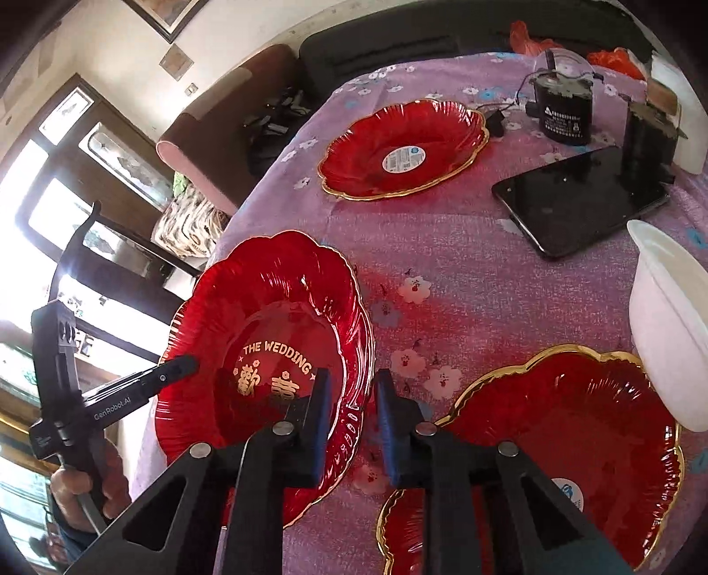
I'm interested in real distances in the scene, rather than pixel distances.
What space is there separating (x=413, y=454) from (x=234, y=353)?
0.193 m

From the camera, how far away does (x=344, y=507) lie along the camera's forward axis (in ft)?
0.425

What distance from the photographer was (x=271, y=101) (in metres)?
1.018

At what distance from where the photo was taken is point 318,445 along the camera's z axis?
7.6cm

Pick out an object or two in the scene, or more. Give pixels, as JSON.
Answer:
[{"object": "white bowl", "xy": [668, 323]}, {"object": "black tablet", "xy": [580, 199]}]

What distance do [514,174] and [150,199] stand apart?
3292mm

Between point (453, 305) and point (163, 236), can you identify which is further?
point (163, 236)

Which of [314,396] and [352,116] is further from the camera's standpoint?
[352,116]

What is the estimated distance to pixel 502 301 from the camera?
0.457 ft

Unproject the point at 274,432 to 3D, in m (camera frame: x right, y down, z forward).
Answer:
(-0.023, 0.039, 0.076)

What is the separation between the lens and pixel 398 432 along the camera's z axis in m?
0.079

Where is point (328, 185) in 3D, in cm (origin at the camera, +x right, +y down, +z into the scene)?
(-1.9, -10.6, 22.5)

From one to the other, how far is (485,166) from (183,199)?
239.9cm

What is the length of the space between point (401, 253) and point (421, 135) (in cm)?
14.8

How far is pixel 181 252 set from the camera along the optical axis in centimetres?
192.1

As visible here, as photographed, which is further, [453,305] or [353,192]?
[353,192]

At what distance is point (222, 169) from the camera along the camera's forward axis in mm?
1014

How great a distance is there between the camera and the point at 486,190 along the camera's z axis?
0.173 metres
